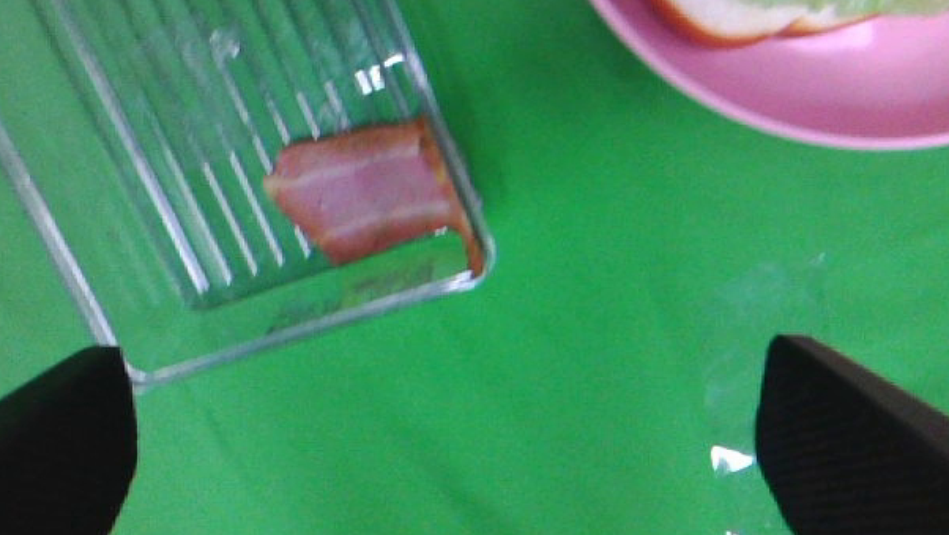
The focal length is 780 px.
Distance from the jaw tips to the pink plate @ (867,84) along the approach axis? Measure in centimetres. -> 14.5 centimetres
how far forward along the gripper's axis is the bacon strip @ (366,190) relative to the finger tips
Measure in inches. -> 6.4 inches
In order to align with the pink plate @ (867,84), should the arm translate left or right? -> right
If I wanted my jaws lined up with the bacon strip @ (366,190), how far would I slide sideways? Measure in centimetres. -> left 2.7 centimetres
